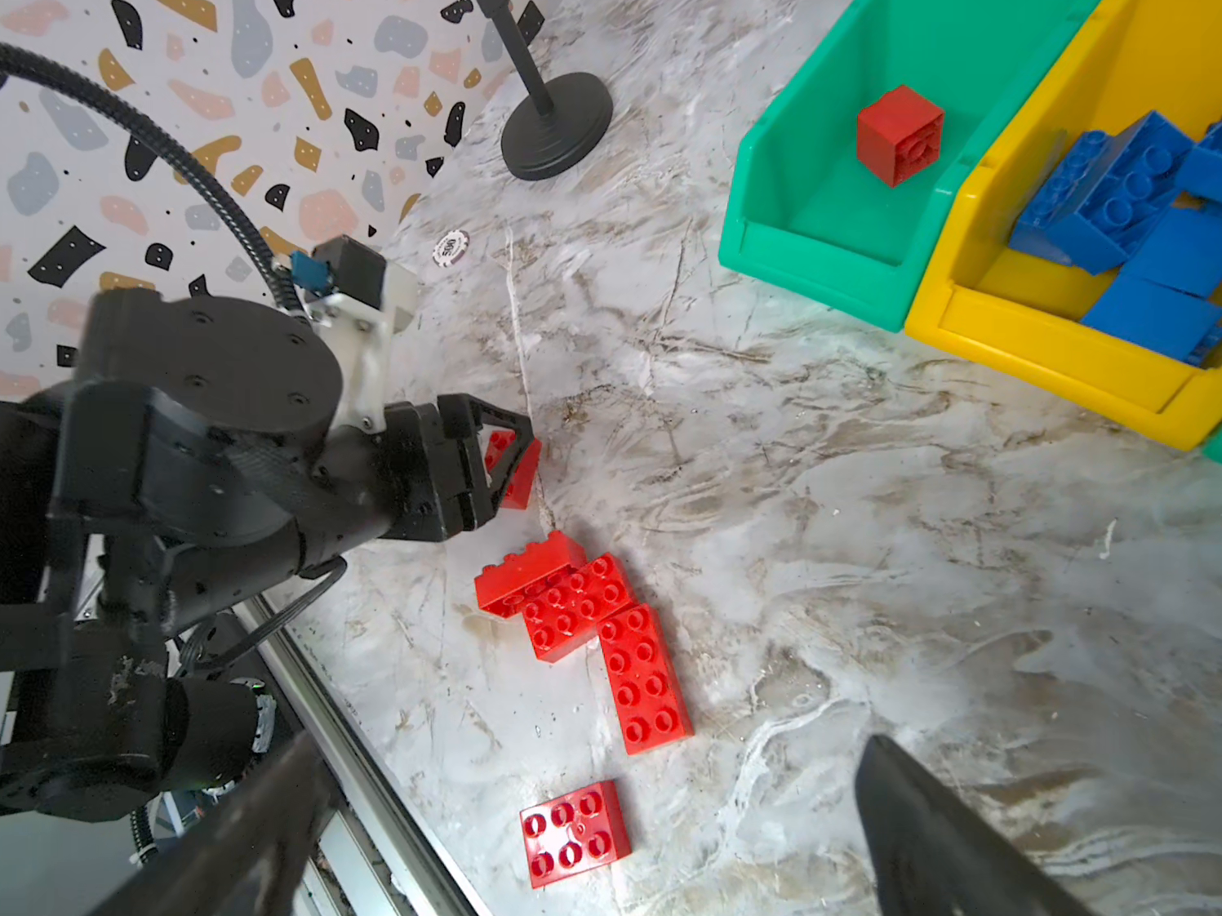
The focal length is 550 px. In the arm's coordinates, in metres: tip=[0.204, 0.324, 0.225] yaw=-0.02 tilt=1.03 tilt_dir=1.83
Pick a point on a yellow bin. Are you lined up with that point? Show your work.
Yellow bin: pixel (1184, 39)
Spot straight below the gripper: (771, 781)
Error right in the picture ≈ 0.241 m
Error up in the picture ≈ 0.286 m
Picture right, in the arm's axes = (cos(yaw), sin(yaw)) = (cos(-0.02), sin(-0.02)) = (1.000, -0.020)
Picture up, in the arm's axes = (-sin(yaw), cos(yaw)) = (0.020, 1.000)
Move = error right × picture right + error up × picture up = 0.241 × (1.000, -0.020) + 0.286 × (0.020, 1.000) = (0.247, 0.281) m
New position = tip + move = (0.204, 0.324) + (0.247, 0.281) = (0.451, 0.605) m
Length of the move = √(0.247² + 0.281²) = 0.374 m
Lined up (within 0.02 m)? 0.374 ≥ 0.02, so no
